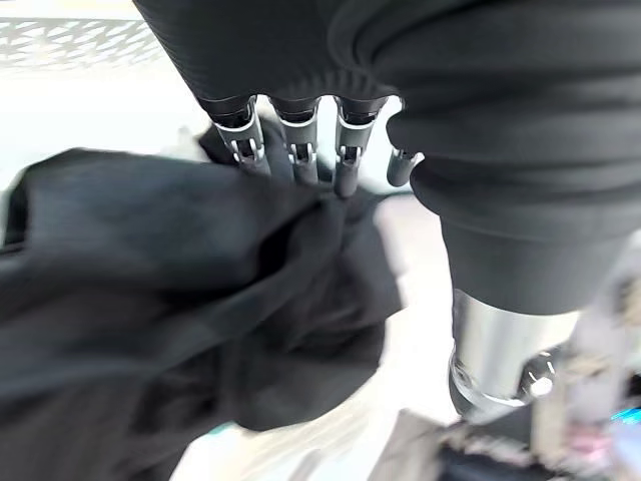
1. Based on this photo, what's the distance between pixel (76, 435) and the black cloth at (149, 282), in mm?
From pixel (76, 435) to the black cloth at (149, 282) it is 78 mm.
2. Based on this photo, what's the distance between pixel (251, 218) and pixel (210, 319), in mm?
From pixel (251, 218) to pixel (210, 319) it is 56 mm.
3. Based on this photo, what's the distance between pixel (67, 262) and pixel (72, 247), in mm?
From pixel (67, 262) to pixel (72, 247) it is 7 mm.
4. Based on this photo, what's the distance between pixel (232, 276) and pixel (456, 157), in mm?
From pixel (232, 276) to pixel (456, 157) it is 127 mm.
